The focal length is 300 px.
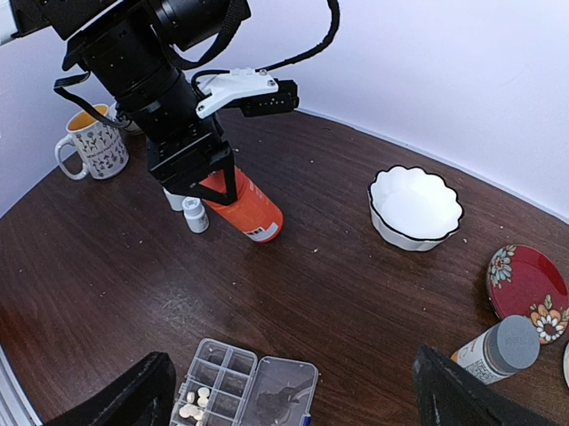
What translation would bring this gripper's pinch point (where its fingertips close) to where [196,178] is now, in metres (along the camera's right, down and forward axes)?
(-0.081, -0.082, 0.156)

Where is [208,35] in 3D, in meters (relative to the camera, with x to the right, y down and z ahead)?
(-0.057, -0.125, 0.185)

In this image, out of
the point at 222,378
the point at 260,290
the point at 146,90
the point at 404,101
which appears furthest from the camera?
the point at 404,101

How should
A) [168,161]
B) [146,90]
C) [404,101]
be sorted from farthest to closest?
[404,101] > [168,161] > [146,90]

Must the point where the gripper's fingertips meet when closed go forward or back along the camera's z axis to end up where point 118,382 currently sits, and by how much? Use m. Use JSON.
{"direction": "back", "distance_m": 0.024}

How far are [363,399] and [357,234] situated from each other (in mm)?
217

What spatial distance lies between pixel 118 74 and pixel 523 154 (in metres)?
0.598

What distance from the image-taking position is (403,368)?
0.285 metres

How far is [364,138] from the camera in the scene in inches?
21.75

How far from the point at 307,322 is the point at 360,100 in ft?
1.421

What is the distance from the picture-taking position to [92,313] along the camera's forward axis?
327 mm

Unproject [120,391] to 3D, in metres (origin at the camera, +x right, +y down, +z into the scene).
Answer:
(-0.046, 0.050, 0.064)

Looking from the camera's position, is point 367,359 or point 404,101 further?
point 404,101

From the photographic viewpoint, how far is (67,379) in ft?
0.865

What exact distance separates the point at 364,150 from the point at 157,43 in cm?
41.6

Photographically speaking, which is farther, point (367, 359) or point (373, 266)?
point (373, 266)

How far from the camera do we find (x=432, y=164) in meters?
0.503

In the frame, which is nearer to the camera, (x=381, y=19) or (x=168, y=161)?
(x=168, y=161)

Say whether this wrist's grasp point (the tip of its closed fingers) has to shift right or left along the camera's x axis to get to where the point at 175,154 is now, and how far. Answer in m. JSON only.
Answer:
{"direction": "left", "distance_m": 0.090}

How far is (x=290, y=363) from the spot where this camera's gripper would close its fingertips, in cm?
22.4

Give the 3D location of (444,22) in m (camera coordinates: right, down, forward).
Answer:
(0.249, -0.302, 0.374)

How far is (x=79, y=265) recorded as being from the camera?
1.229 ft

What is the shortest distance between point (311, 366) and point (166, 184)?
8.86 inches

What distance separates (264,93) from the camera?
243 millimetres

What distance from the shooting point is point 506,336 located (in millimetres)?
197

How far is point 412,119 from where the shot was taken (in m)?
0.520

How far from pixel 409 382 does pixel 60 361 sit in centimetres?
42.7
